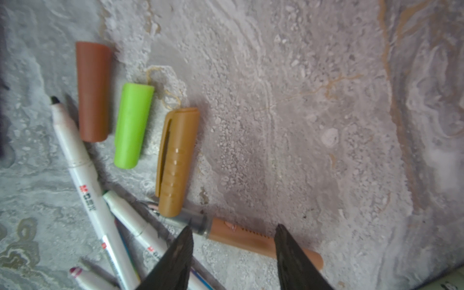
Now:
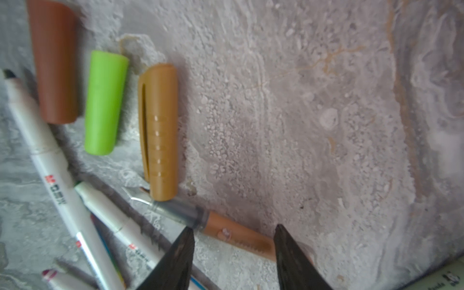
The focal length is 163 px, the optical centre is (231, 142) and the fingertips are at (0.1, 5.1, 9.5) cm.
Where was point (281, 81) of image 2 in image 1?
[287, 104]
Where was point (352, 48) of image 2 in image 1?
[351, 76]
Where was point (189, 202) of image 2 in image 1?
[198, 213]
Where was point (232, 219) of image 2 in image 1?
[239, 226]
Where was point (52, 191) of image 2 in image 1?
[85, 199]
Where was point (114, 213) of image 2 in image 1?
[136, 219]
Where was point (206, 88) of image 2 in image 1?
[220, 110]
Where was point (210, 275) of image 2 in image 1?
[218, 277]
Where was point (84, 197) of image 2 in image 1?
[111, 204]
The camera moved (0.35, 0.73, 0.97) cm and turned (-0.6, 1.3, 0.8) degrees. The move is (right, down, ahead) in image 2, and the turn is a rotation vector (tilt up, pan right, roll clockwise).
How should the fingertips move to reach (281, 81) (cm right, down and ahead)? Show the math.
Same point in image 1: (287, 104)
Lens distortion: small, but non-square pixels can throw off triangulation
Depth by eye ~ 7.9 cm
Right of the camera ~ 2.4 cm
Down from the camera ~ -2.7 cm
From the fingertips = (right, down, depth) - fingertips = (2.4, -2.7, 7.9) - (0.1, 5.1, 9.5) = (2.3, -7.8, -1.6) cm
If I closed now, would that point be between the fingertips? no
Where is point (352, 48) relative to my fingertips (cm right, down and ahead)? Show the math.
Same point in image 1: (351, 76)
Lens distortion: small
Corrected for the turn = (351, 76) rotated by (0.6, -1.3, -0.8) degrees = (345, 73)
Shift in y = 73 - 48 = 25 px
Pixels from centre = 73 - 142 = -69 px
Depth = (focal length * move down - pixels from centre * move ahead) / shift = (163 * 0.73 - (-69) * 0.97) / 25 = (118.99 - (-66.93)) / 25 = 185.92 / 25 = 7.4 cm
Right of the camera ~ 5.5 cm
Down from the camera ~ -4.0 cm
From the fingertips = (right, down, depth) - fingertips = (5.5, -4.0, 7.4) - (0.1, 5.1, 9.5) = (5.4, -9.1, -2.1) cm
If I closed now, would that point be between the fingertips? no
